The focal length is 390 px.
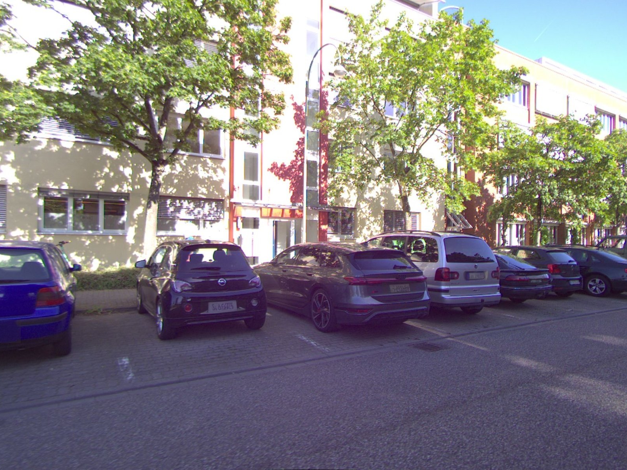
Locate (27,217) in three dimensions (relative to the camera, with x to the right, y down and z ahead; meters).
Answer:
(-10.15, -0.61, 13.70)

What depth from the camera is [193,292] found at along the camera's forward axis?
5.66 m

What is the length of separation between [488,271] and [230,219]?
38.9 ft

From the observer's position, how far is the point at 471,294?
7.49 meters

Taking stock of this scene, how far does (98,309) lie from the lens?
7888 millimetres

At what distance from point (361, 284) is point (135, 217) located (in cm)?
1242

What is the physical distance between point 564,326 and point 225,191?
1380 centimetres

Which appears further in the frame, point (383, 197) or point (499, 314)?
point (383, 197)

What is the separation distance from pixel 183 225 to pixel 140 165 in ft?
9.54

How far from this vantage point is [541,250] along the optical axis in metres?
10.9

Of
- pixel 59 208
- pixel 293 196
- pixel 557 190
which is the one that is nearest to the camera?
pixel 59 208

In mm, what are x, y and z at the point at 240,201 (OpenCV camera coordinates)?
(-3245, -1445, 17207)

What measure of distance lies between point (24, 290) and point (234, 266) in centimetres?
270

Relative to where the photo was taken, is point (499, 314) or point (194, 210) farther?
point (194, 210)

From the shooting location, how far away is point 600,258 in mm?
11378

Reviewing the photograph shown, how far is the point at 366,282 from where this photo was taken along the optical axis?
6071 millimetres

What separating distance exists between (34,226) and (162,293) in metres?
11.4

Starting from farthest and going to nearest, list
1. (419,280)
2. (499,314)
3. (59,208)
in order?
(59,208), (499,314), (419,280)

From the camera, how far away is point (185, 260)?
571 cm

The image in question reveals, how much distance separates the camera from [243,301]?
608 centimetres

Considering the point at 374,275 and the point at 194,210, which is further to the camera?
the point at 194,210

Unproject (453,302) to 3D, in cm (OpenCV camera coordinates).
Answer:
(268, 124, 737)

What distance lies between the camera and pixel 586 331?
22.3 ft
